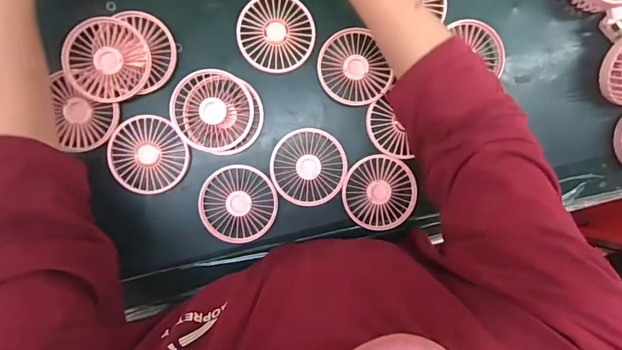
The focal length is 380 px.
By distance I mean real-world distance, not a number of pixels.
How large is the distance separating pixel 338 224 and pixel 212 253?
0.152 metres

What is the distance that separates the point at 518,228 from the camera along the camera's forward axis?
26.4 centimetres

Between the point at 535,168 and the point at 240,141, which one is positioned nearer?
the point at 535,168

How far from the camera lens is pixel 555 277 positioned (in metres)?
0.231

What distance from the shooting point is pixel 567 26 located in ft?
1.541

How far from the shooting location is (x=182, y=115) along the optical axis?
427mm

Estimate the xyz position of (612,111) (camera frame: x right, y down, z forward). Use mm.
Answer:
(376, -79, 476)

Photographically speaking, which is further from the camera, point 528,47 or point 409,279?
point 528,47

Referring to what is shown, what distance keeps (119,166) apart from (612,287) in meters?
0.453

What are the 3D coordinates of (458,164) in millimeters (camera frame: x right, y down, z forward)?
(130, -10, 338)

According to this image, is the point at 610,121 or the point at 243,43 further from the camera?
the point at 610,121

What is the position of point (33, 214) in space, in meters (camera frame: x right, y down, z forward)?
(-0.232, 0.033, 0.318)

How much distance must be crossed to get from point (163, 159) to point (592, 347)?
0.401 m

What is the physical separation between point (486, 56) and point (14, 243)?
1.722ft

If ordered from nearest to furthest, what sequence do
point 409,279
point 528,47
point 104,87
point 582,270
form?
point 582,270, point 409,279, point 104,87, point 528,47

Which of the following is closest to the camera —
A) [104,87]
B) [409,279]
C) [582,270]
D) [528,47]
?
[582,270]

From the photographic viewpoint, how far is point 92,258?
13.38 inches

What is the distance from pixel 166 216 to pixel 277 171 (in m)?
0.139

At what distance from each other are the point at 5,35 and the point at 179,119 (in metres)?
0.162

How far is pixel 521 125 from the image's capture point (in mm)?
342

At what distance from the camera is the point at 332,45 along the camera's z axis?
0.443 m

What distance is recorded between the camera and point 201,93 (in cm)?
42.5

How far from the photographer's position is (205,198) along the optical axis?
45.3cm
